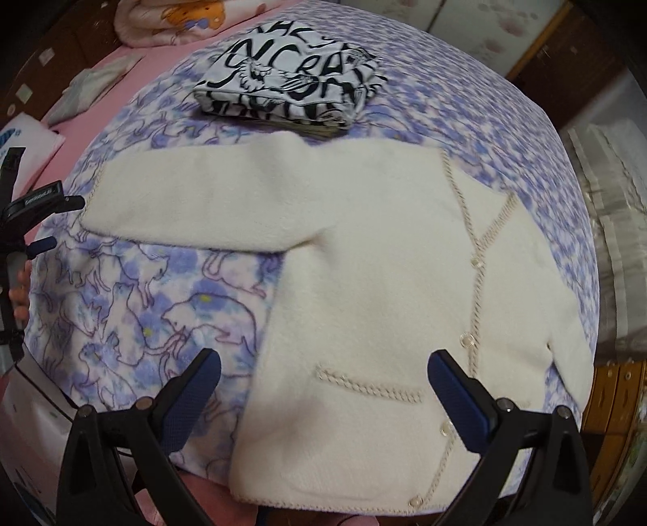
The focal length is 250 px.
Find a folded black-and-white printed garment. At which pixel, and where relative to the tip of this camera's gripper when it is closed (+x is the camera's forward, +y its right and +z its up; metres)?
[291, 81], offset (0.187, -0.056, 0.368)

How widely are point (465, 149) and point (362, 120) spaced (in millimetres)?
239

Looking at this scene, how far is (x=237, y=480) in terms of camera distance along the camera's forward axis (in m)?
0.227

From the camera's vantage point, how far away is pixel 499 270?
354 mm

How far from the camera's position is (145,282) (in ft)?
0.876

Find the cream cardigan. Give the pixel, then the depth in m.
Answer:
(364,259), 0.311 m

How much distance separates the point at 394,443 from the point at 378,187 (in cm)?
35.6

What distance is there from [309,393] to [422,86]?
72.6 centimetres

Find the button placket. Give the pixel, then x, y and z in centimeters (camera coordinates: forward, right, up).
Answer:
[473, 307], at (32.7, 22.5, -4.3)

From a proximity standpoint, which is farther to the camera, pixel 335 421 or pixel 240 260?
pixel 240 260

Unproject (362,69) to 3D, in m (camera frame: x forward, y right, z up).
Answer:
(0.326, 0.069, 0.379)

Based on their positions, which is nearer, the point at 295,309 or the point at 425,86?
the point at 295,309

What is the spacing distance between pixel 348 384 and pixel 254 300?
0.499 ft

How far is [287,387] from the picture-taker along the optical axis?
265mm

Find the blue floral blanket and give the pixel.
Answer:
(170, 307)

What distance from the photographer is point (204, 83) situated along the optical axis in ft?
0.916

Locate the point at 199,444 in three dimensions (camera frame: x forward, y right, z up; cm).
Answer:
(23.2, -15.8, -20.9)

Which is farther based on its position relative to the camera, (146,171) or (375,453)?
(146,171)

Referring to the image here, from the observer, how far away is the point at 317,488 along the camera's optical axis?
240 millimetres

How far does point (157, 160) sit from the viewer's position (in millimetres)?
305

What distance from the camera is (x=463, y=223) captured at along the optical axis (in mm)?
359
